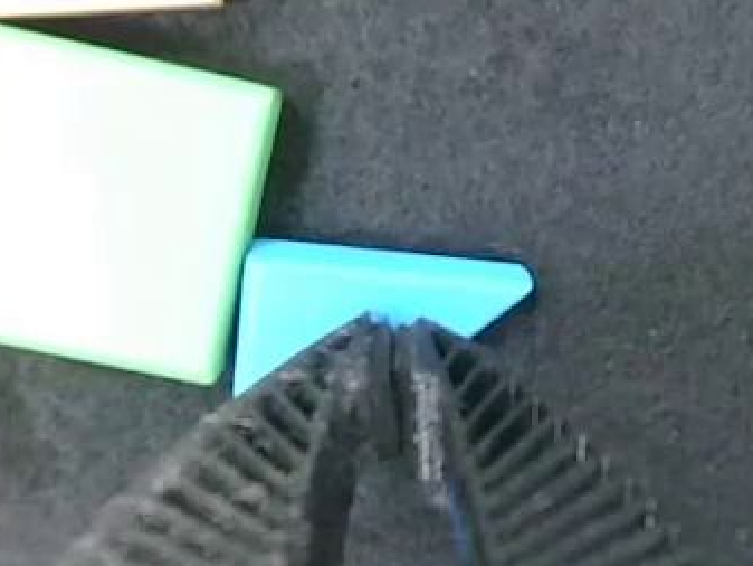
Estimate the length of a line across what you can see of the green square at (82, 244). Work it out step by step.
True size ~ 3.5 cm
Endpoints: (61, 354), (120, 55)
Size in the image = sqrt((120 - 61)**2 + (354 - 55)**2) = 305 px
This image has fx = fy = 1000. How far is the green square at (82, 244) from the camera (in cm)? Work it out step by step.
Distance = focal length * true size / size in the image = 1000 * 3.5 / 305 = 11.5 cm
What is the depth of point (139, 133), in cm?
11.4
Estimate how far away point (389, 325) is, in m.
0.120
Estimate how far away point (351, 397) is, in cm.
11.0
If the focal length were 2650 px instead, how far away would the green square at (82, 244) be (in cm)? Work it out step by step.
Distance = focal length * true size / size in the image = 2650 * 3.5 / 305 = 30.4 cm
